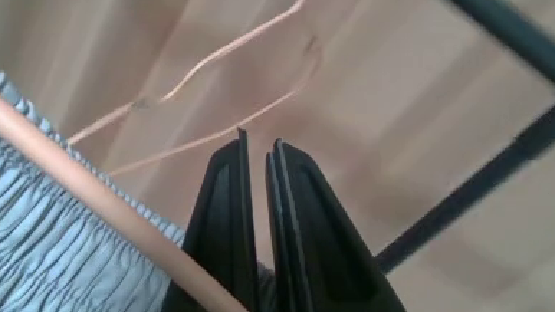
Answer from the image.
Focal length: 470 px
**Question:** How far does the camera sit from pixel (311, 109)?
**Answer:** roughly 27.2 inches

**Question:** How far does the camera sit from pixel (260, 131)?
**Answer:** roughly 28.4 inches

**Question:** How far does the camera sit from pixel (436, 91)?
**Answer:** roughly 25.3 inches

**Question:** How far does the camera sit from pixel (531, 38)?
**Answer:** roughly 12.0 inches

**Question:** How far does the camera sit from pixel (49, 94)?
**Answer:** roughly 28.8 inches

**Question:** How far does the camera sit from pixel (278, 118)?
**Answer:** roughly 27.9 inches

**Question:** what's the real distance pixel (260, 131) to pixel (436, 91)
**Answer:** roughly 9.9 inches

